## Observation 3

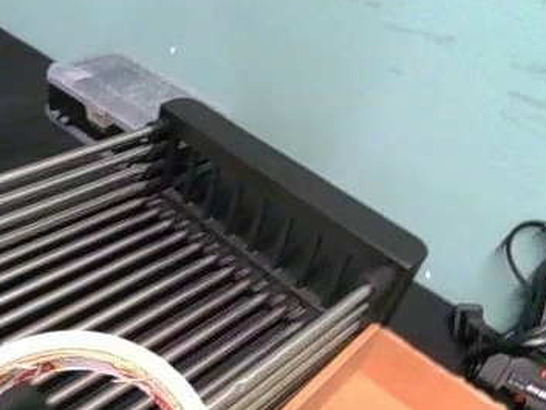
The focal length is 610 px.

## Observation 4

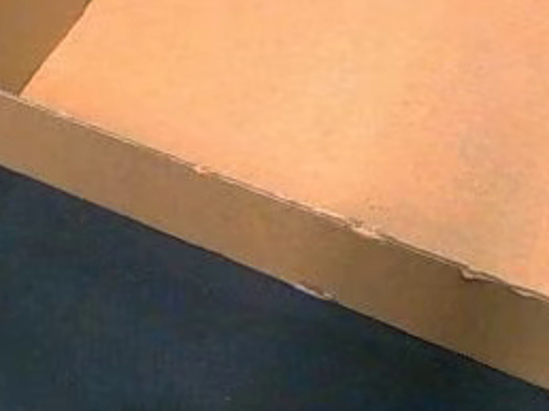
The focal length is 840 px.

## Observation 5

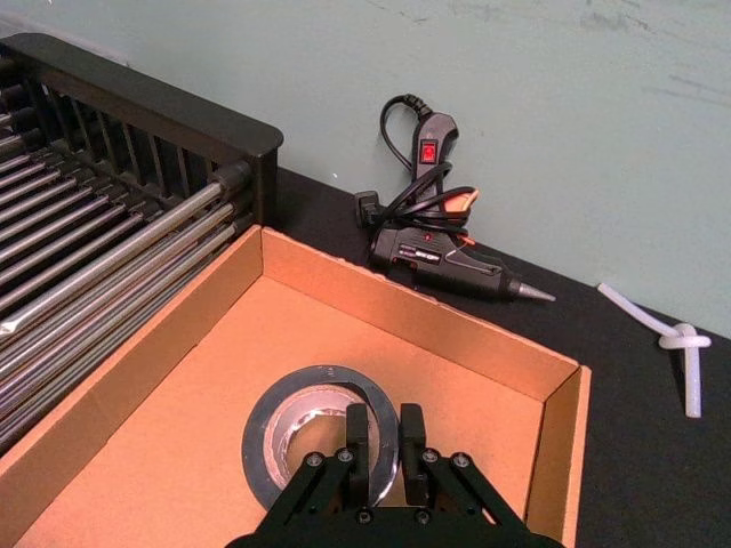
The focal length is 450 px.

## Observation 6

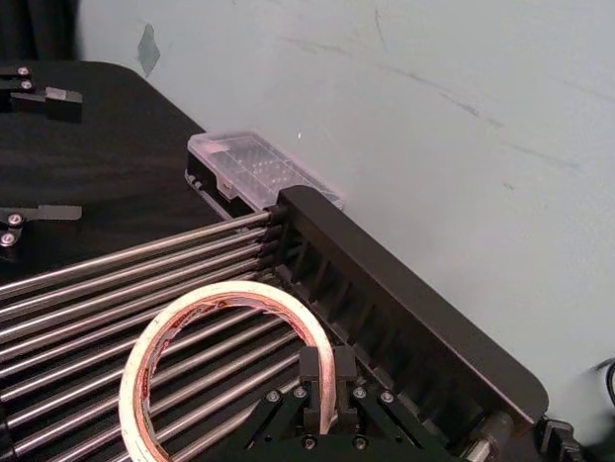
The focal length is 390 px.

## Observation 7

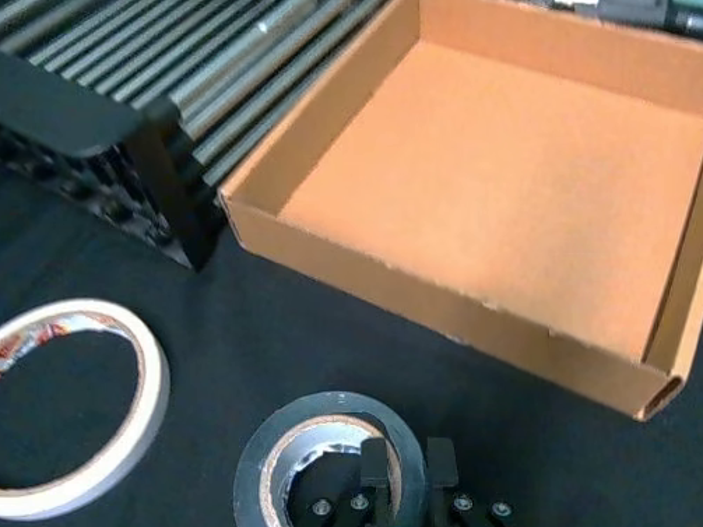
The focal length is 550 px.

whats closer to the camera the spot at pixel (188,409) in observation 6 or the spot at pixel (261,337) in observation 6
the spot at pixel (188,409) in observation 6
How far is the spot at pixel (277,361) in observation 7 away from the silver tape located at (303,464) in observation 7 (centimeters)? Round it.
6 cm
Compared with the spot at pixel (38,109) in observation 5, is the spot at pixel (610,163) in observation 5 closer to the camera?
yes
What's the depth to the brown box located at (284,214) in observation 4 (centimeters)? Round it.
20 cm
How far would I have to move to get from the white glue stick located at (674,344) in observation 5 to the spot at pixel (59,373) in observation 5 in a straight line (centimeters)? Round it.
33 cm
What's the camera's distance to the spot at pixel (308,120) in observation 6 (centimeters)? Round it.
40 cm
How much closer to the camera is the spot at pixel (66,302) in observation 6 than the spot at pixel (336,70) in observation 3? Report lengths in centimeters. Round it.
25 cm
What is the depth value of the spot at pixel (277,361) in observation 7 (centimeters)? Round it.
24 cm
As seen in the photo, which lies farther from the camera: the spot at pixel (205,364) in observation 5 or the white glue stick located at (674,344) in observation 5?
the white glue stick located at (674,344) in observation 5
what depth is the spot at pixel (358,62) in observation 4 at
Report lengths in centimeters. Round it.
27 cm
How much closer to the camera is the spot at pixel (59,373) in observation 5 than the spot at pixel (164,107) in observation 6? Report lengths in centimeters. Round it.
40 cm
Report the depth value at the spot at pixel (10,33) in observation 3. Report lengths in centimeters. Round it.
72 cm
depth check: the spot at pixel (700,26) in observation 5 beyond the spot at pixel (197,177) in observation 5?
no
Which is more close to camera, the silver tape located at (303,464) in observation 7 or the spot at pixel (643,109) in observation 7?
the silver tape located at (303,464) in observation 7
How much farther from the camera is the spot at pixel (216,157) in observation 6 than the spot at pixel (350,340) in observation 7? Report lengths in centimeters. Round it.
15 cm
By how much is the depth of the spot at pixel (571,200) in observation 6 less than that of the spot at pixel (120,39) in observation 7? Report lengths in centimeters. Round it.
14 cm
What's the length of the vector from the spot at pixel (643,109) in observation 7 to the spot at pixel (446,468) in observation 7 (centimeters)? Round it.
26 cm
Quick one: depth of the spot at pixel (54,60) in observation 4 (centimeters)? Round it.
27 cm
